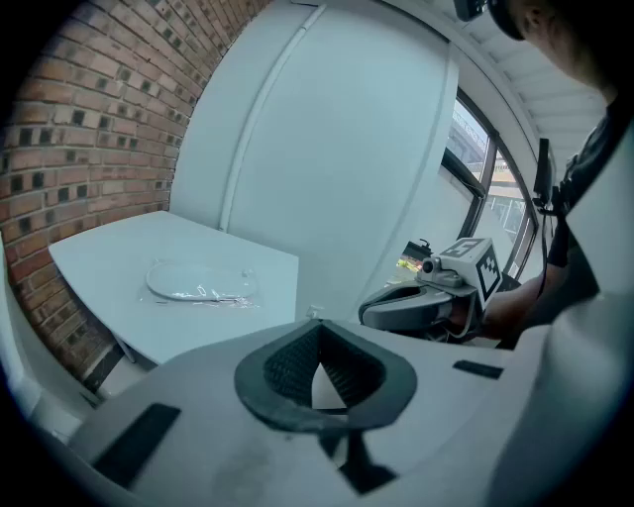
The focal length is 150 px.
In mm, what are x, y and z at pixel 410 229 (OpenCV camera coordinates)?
(523, -123, 772)

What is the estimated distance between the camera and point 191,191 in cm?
64.2

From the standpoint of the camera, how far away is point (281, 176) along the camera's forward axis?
0.67 meters

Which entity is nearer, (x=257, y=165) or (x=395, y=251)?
(x=257, y=165)

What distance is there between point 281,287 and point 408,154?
0.91 meters

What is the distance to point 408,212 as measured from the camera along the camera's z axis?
739 millimetres

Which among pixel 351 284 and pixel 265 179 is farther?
pixel 351 284

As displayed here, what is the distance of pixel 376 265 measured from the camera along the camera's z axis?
86.3cm

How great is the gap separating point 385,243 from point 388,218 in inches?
5.64

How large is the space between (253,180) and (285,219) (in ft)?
0.84

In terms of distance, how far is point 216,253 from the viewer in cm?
48.4

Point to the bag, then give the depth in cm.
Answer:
[197,281], 32.6 cm

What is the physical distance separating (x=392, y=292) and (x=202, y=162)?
0.97 m

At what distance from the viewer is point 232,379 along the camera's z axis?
4.0 centimetres

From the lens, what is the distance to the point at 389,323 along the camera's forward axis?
0.13 metres

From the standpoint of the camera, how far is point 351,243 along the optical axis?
805 millimetres

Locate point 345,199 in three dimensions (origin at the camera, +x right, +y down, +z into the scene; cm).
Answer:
(13.3, -25.9, 72.7)

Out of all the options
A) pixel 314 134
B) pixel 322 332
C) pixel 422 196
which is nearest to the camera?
pixel 322 332
